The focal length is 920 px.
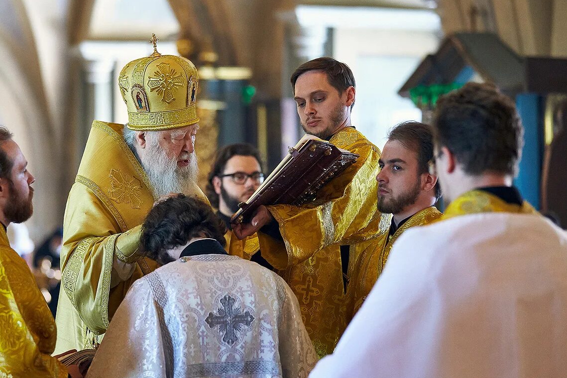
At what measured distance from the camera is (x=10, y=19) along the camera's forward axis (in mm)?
14914

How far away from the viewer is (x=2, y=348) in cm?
259

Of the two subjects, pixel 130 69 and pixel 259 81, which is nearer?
pixel 130 69

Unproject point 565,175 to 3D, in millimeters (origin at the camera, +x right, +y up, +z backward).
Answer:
(1780, 85, -5880)

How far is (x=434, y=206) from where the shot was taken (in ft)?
10.9

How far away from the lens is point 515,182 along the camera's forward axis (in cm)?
658

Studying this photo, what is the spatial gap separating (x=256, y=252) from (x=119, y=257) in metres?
0.60

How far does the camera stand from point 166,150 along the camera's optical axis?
3.52m

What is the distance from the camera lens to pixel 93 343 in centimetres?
340

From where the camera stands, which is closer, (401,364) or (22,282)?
(401,364)

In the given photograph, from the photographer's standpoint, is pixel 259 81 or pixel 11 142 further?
pixel 259 81

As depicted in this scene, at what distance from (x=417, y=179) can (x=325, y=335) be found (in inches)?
26.2

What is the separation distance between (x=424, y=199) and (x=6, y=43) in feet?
42.9

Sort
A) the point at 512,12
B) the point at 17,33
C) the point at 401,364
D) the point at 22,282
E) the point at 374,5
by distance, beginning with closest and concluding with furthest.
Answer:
the point at 401,364
the point at 22,282
the point at 512,12
the point at 374,5
the point at 17,33

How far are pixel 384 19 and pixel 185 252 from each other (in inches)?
326

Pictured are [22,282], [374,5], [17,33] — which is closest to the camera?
[22,282]

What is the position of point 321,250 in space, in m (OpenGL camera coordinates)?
(0.14, -0.23, -3.43)

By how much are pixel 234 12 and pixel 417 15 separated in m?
2.21

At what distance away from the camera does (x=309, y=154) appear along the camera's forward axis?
2.83 meters

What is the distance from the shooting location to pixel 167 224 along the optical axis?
9.31ft

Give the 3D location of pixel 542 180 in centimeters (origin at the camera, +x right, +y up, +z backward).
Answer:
(166, 6, -597)

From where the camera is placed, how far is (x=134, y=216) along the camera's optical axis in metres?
3.44

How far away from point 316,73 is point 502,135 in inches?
45.8
